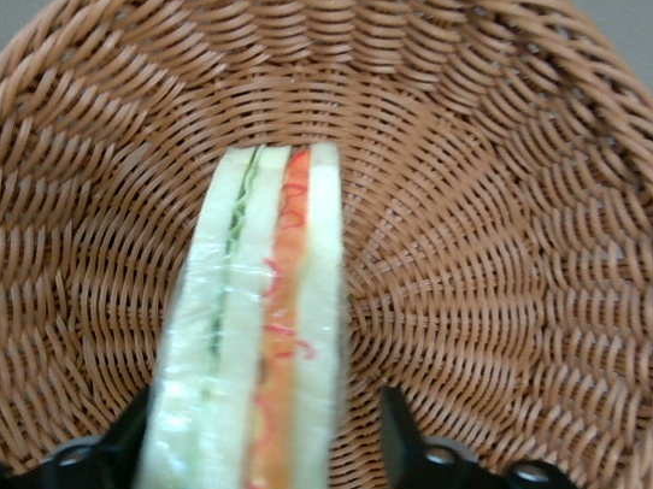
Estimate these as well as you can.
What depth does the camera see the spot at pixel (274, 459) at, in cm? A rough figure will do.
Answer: 12 cm
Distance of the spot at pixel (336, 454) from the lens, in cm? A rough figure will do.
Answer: 22 cm
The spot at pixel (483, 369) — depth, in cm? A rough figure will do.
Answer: 22 cm
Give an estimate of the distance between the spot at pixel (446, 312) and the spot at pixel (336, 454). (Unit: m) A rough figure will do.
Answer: 0.09 m
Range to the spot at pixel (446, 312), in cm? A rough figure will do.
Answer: 21 cm
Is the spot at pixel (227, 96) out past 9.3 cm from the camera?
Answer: Yes
